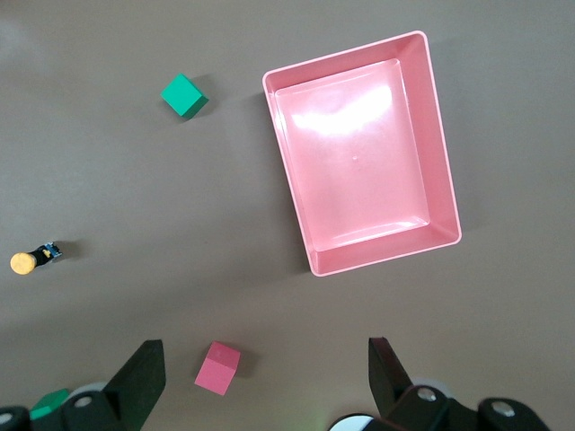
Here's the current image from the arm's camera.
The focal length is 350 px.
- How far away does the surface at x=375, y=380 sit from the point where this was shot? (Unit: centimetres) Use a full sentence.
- From the viewpoint of this photo, the surface at x=375, y=380 is 13.9 centimetres away.
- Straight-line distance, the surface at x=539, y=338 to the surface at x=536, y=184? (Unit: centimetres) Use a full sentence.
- Going straight from the surface at x=539, y=338 to the surface at x=536, y=184 covers 30.7 centimetres.
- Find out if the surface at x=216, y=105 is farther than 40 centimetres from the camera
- yes
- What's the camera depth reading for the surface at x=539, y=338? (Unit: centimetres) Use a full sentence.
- Looking through the camera, the surface at x=539, y=338 is about 67.4 centimetres away.
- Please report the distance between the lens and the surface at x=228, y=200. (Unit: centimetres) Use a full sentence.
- The depth at the surface at x=228, y=200 is 63.4 centimetres.
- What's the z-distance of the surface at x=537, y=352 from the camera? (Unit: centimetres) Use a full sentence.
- The surface at x=537, y=352 sits 68.0 centimetres from the camera.
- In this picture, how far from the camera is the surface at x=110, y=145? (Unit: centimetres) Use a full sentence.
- The surface at x=110, y=145 has a depth from the camera of 61.7 centimetres.
